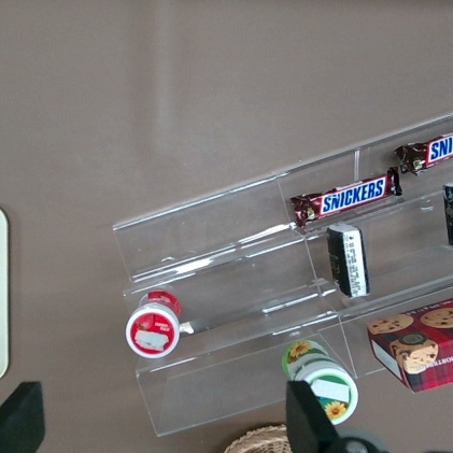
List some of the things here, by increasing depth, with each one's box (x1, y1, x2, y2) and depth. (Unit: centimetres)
white green lid jar: [282, 340, 358, 424], 34.1 cm
red white bottle: [126, 291, 181, 358], 41.6 cm
small black box: [327, 223, 369, 298], 43.3 cm
Snickers candy bar: [291, 167, 402, 228], 49.9 cm

